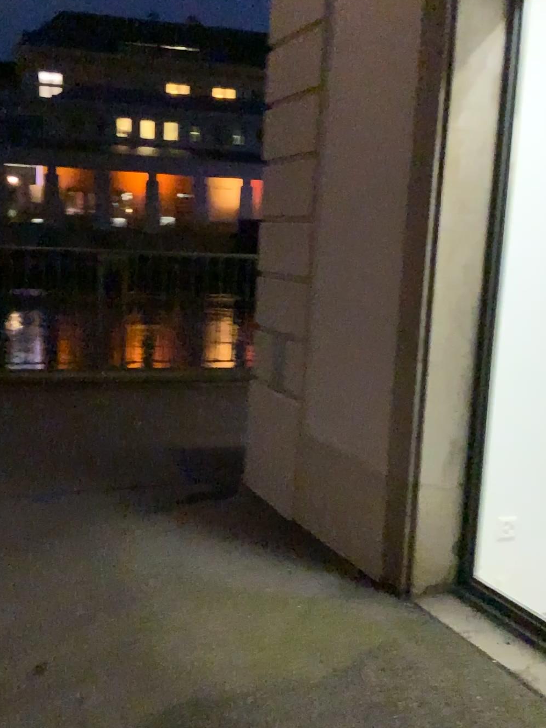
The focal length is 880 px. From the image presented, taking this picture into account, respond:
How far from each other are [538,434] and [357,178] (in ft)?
4.02

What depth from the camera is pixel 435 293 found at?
307 cm

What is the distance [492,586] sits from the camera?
11.3 feet

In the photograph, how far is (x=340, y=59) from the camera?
3625 mm

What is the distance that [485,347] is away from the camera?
3.23 meters

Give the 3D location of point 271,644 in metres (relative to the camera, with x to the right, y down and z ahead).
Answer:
(-0.01, 0.91, 2.84)

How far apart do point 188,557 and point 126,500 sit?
2.62 feet

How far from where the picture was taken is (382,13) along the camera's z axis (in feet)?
11.0

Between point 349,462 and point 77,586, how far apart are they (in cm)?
117

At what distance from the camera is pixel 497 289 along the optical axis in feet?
10.5

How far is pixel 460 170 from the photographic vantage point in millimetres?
3048

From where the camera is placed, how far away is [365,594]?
3256 mm

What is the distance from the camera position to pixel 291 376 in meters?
4.03

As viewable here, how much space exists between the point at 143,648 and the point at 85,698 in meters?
0.32

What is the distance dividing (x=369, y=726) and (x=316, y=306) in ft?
6.44

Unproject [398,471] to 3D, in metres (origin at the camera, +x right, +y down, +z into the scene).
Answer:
(0.46, 0.39, 3.23)

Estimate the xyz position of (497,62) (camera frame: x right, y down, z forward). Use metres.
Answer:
(0.76, -1.02, 3.01)
